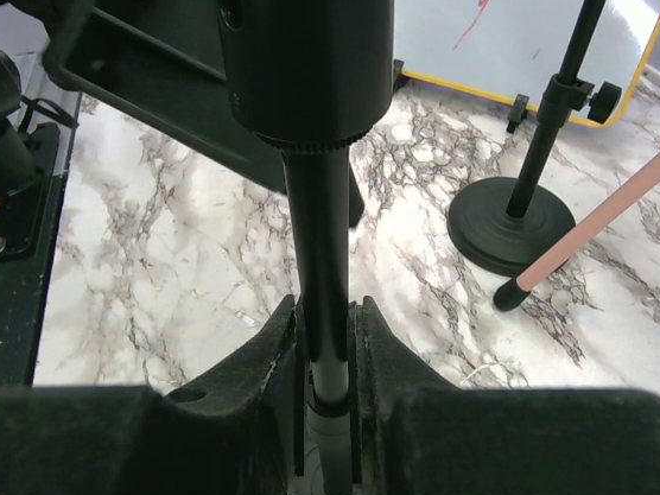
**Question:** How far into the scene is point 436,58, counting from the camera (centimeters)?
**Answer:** 53.2 cm

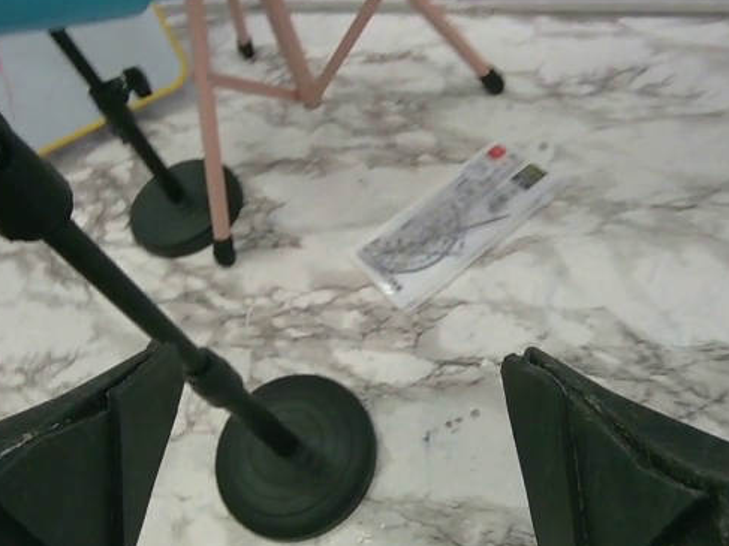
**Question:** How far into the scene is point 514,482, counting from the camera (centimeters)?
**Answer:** 35.8 cm

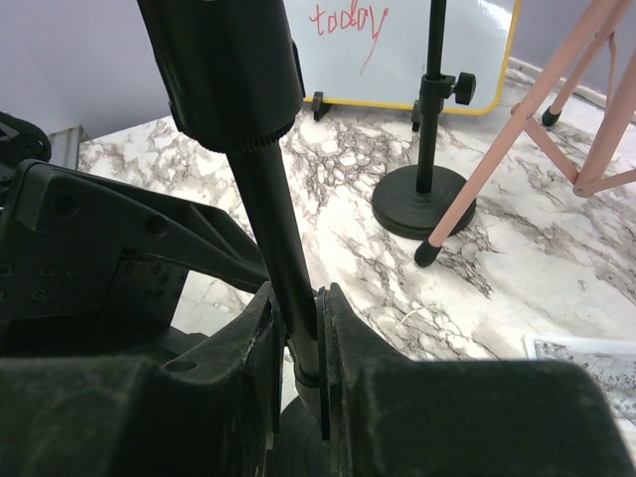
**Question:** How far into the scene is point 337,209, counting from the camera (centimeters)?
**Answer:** 45.1 cm

